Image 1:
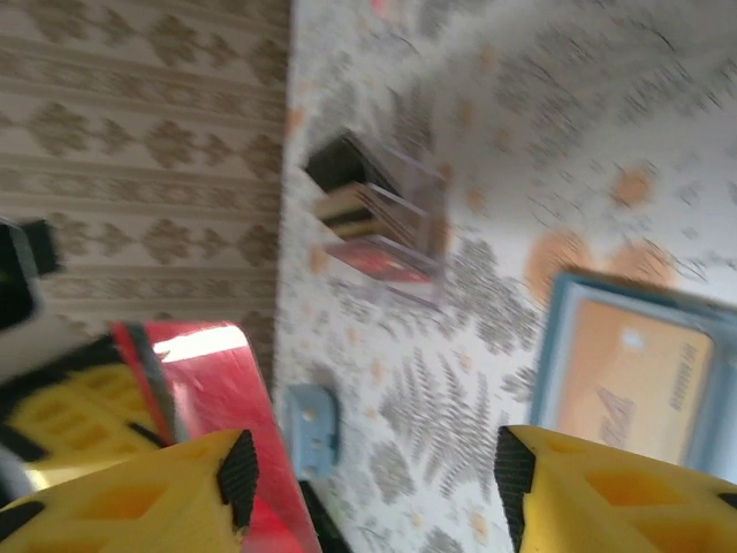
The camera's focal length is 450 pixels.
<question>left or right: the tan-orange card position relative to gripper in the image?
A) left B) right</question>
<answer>B</answer>
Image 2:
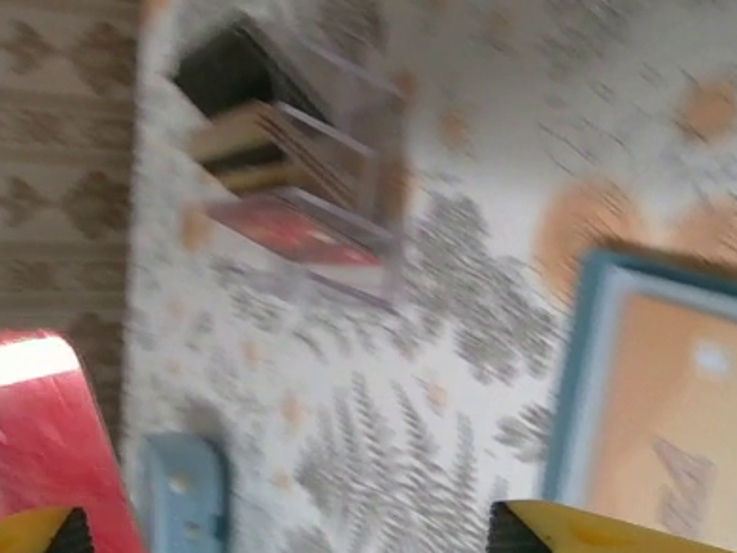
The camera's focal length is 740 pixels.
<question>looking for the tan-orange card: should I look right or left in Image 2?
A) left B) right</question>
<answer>B</answer>
